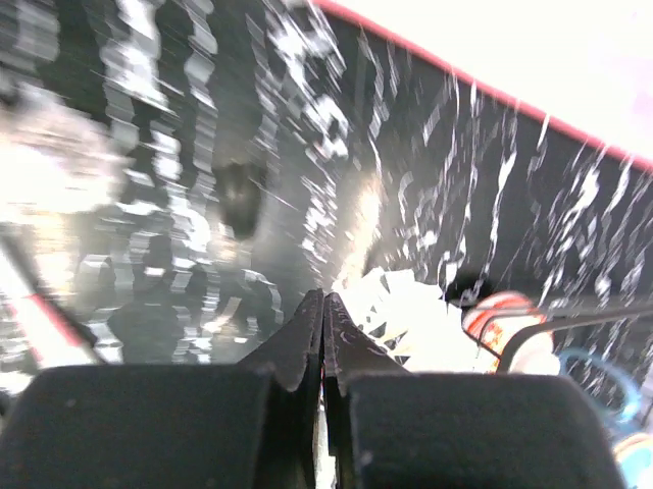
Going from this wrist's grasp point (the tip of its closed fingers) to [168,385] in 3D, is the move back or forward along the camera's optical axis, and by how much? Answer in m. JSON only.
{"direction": "back", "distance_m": 0.116}

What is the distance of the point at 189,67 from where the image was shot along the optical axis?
25.7cm

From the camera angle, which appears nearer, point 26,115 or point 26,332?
point 26,115

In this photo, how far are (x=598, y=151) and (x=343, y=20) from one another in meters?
0.31

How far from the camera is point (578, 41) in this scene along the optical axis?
346 millimetres

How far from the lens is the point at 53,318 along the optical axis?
0.26 metres

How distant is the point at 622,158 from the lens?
0.44 metres

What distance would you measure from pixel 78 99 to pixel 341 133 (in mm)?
177

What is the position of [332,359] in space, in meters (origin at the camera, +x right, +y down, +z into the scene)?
(0.001, 0.023, 0.084)

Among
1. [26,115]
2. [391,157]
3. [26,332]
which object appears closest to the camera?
[26,115]

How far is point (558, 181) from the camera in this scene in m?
0.41

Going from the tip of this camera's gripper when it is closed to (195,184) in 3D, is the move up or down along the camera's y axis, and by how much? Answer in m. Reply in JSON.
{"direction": "up", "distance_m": 0.064}

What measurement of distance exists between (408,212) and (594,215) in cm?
24.9

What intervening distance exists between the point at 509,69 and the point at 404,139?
0.11m

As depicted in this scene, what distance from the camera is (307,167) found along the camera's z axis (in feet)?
1.01

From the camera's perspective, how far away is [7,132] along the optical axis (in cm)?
23.3

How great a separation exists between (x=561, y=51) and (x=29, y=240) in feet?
1.44

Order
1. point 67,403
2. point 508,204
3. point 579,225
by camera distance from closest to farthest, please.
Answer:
1. point 67,403
2. point 508,204
3. point 579,225

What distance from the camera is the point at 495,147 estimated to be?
0.37 metres

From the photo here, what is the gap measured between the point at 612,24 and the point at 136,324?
0.48 meters

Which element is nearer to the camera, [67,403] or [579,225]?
[67,403]

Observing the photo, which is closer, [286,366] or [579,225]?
[286,366]

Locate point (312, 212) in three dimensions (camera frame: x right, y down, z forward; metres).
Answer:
(-0.012, -0.029, 0.320)

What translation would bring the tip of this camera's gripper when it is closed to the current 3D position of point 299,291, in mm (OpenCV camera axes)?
(-22, 18, 187)

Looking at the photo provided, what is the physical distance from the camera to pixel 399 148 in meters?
0.33

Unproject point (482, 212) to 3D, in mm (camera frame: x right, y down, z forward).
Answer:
(149, -35, 384)

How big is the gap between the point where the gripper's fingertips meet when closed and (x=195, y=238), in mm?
174
